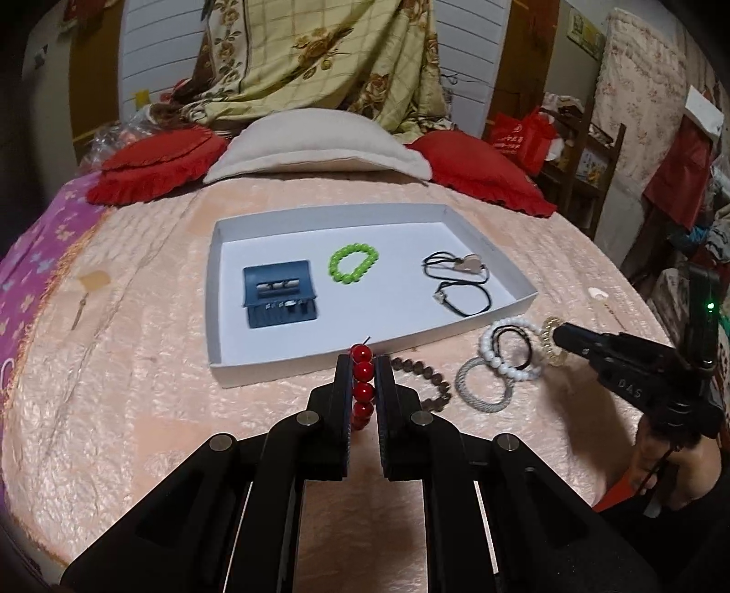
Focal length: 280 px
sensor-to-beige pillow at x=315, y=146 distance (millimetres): 457
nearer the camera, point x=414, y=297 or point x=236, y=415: point x=236, y=415
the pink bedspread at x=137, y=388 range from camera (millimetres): 169
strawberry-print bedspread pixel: can't see any strawberry-print bedspread
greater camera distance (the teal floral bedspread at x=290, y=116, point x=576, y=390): not in the image
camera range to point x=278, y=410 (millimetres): 186
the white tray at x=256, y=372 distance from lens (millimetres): 185
